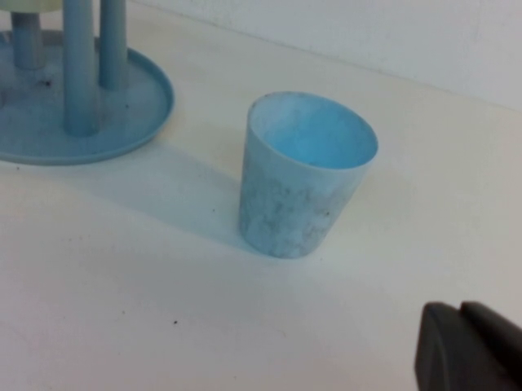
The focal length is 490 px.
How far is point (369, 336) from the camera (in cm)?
30.2
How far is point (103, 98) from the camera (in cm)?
42.0
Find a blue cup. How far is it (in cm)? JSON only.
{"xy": [302, 173], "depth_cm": 27.1}
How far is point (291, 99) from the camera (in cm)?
31.4
